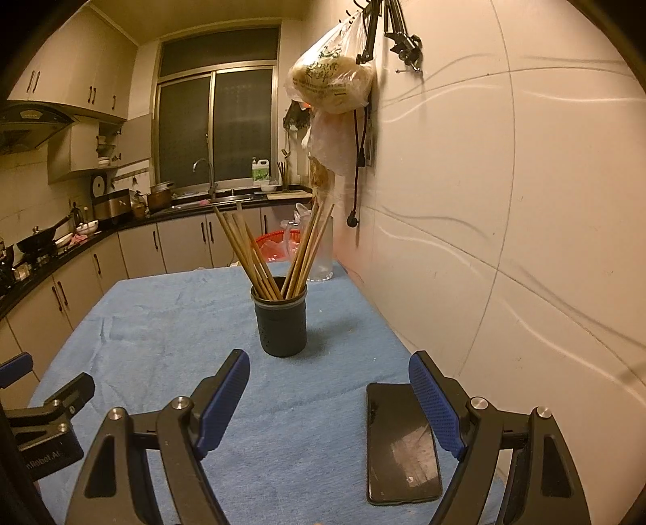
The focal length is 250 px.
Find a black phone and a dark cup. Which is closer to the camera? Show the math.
Black phone: at (402, 456), depth ≈ 20.5 cm
Dark cup: at (281, 320), depth ≈ 33.0 cm
Comparison: 20.5 < 33.0
Closer to the camera: black phone
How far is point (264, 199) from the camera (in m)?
1.48
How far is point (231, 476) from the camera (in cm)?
18.4
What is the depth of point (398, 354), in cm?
36.7
